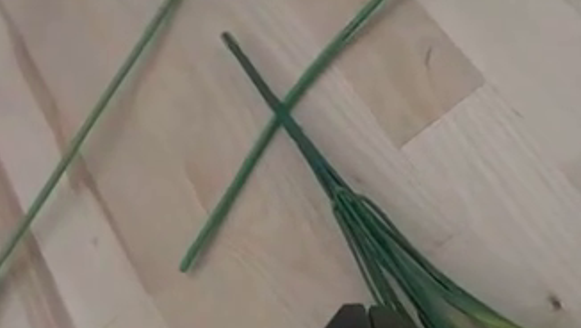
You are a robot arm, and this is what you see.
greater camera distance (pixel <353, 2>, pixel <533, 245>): Pixel <353, 2>.
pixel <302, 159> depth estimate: 274 mm.
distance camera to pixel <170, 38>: 322 mm.
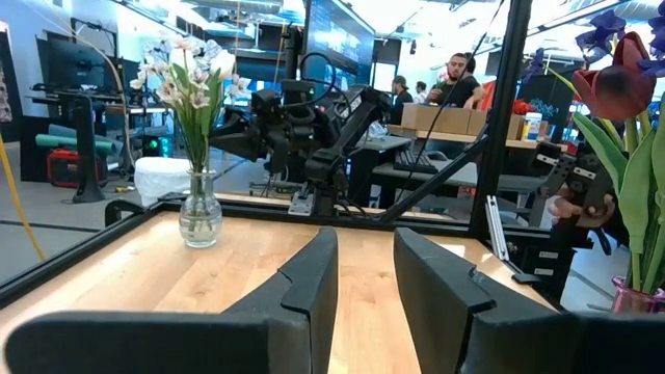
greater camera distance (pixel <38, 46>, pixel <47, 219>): Pixel <38, 46>.
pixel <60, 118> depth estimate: 4007 mm.
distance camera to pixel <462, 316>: 60 mm.
